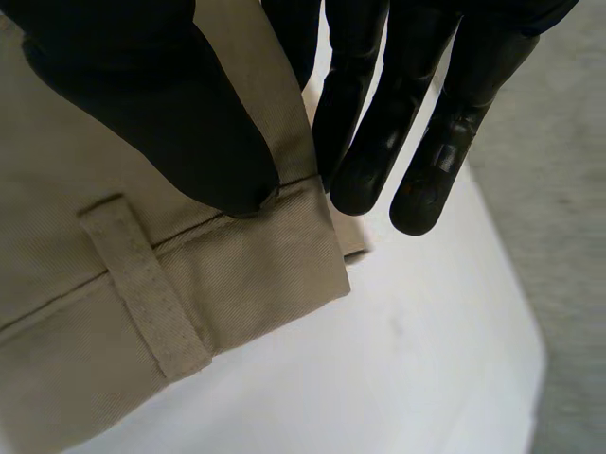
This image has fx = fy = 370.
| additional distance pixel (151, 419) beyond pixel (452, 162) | 65 millimeters |
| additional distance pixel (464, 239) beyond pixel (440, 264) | 74 millimeters |
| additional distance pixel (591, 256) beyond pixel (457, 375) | 169 millimeters |
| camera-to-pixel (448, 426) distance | 344 millimeters |
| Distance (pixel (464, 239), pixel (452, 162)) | 437 millimeters |
